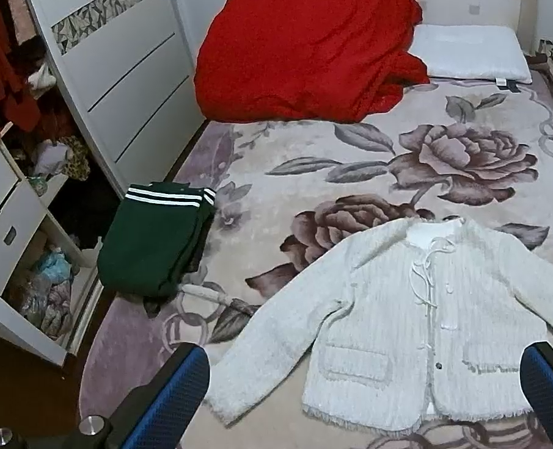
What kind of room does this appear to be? It appears to be a bedroom.
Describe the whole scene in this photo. A white jacket is spread out on a bed with a floral cover, with a folded dark green garment near the bed's left edge. A red blanket is heaped at the far end beside a white pillow. On the left, an open wardrobe shows clothes and other items on its shelves.
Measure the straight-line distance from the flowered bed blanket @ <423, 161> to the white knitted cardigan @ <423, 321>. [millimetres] 555
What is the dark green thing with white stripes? It is a folded piece of clothing.
